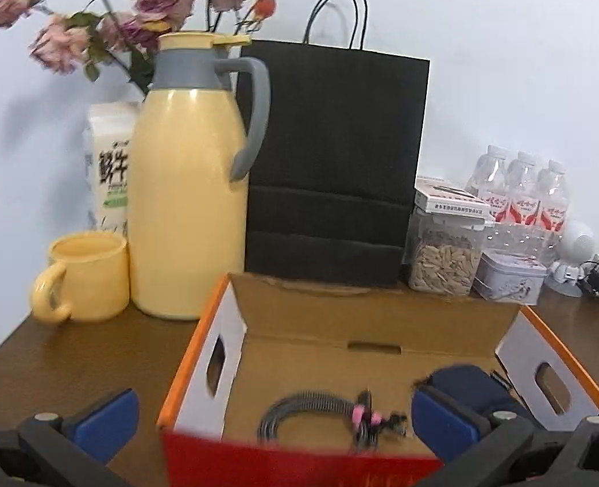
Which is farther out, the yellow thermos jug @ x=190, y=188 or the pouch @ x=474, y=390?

The yellow thermos jug

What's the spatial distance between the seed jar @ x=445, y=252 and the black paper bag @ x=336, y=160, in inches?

About 7.9 inches

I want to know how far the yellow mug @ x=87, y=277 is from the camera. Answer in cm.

About 42.2 centimeters

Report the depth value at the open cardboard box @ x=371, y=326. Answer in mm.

About 441 millimeters

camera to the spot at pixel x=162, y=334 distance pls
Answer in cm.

About 43.6 centimeters

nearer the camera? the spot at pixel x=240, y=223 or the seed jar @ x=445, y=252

The spot at pixel x=240, y=223

